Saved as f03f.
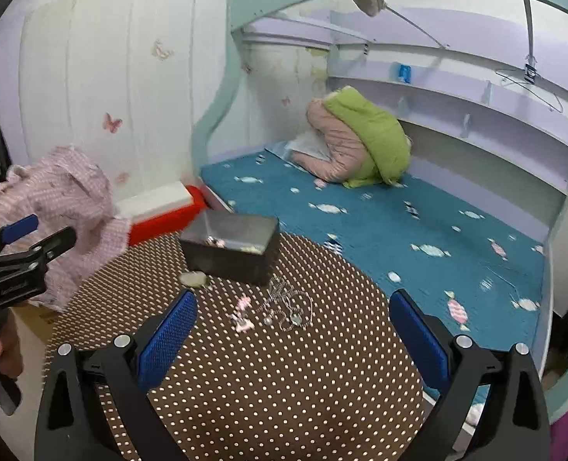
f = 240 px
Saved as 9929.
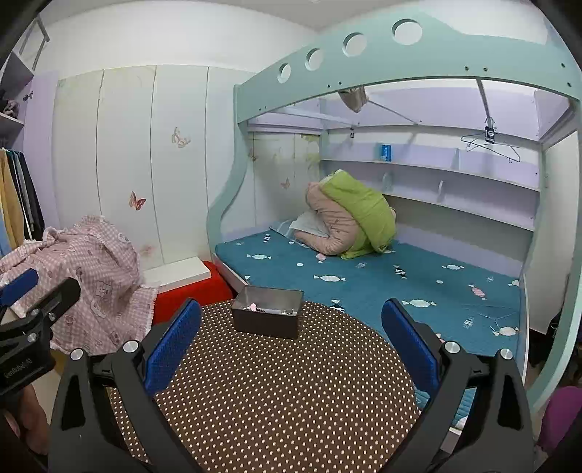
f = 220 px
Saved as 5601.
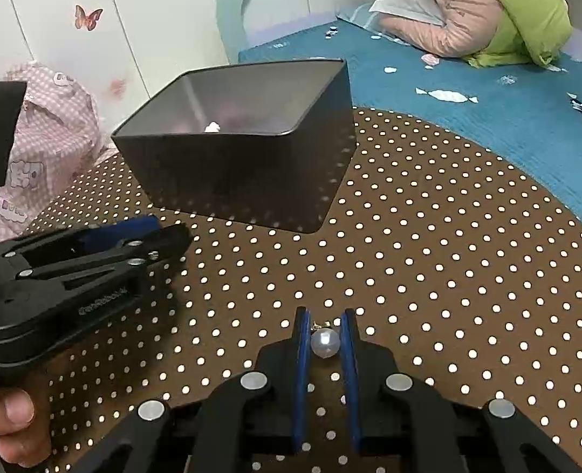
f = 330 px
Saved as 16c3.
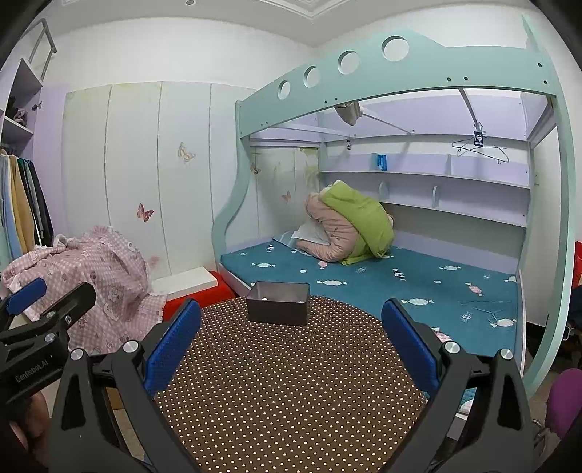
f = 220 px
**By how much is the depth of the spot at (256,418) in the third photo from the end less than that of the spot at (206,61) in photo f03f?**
90.0 cm

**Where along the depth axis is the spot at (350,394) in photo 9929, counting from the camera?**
30.3 cm

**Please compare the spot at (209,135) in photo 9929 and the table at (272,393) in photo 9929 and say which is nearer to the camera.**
the table at (272,393) in photo 9929

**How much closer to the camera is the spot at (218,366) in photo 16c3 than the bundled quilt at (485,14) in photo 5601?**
35.0 cm

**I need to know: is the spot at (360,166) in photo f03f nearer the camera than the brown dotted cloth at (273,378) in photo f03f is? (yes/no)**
no

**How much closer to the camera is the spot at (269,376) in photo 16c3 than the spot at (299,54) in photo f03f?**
110.0 cm

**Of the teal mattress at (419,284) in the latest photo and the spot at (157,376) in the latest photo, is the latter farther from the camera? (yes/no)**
no

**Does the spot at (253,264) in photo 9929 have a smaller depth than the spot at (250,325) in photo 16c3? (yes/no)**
no

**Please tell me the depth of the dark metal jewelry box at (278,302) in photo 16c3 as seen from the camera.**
49.5 cm

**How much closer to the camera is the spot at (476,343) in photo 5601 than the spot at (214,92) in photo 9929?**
120.8 cm

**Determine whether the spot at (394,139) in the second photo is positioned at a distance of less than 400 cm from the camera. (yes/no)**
yes

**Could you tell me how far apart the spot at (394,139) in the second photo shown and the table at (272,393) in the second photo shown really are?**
179.0 cm

